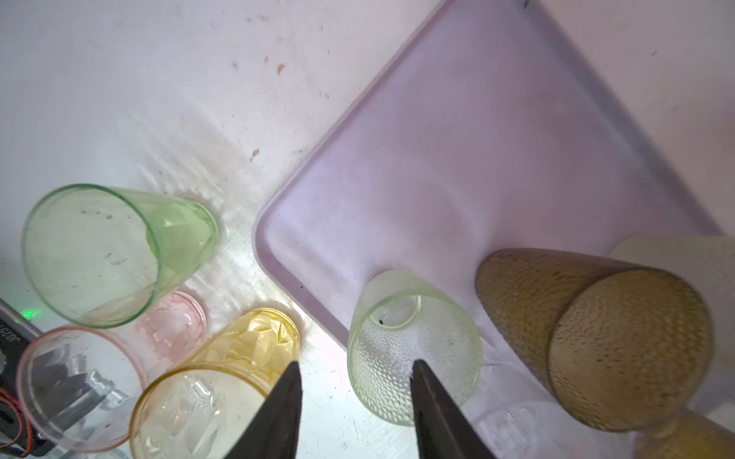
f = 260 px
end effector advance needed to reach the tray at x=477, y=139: 0.145 m
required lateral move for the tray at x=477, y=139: right
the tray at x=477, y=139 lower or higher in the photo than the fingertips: higher
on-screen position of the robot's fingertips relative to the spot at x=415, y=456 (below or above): above
